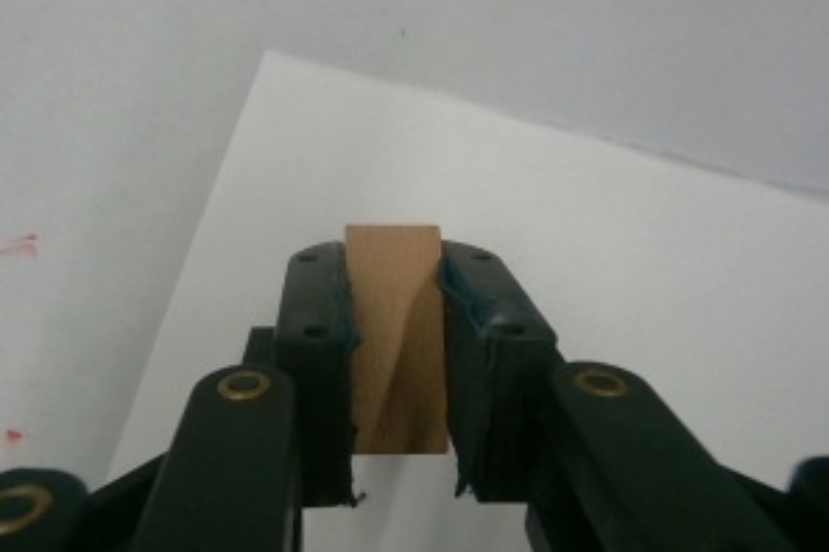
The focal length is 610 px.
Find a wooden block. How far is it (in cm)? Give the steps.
Pixel: (392, 252)
Opposite edges: (392, 228), (401, 453)
Span in pixels = sqrt((401 - 392)^2 + (453 - 228)^2) = 225 px
Actual span ≈ 3.9 cm
Distance = focal length * actual span / span in pixels = 610 * 3.9 / 225 = 10.6 cm
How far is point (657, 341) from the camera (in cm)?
12.9
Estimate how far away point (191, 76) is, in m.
0.145
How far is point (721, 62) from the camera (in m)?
0.139
